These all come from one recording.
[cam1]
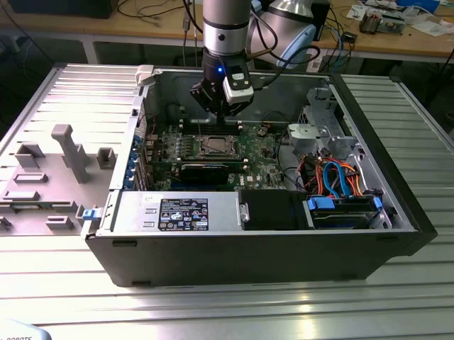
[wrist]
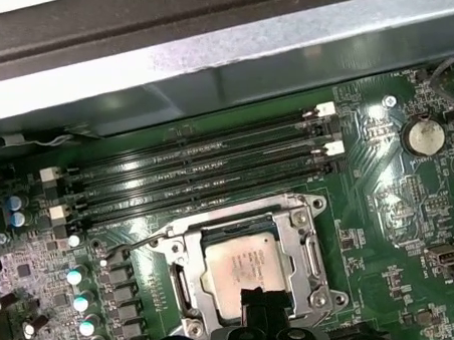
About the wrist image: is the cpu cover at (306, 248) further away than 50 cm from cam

No.

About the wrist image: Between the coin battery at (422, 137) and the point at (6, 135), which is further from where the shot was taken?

The coin battery at (422, 137).

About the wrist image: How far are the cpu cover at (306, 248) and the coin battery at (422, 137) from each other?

8.8 cm.

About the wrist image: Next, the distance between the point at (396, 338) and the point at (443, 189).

8.9 cm.

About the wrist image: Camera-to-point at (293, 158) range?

21.9 cm.

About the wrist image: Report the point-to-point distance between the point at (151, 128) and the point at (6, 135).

6.9 cm.

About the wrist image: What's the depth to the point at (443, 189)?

22.1 cm.

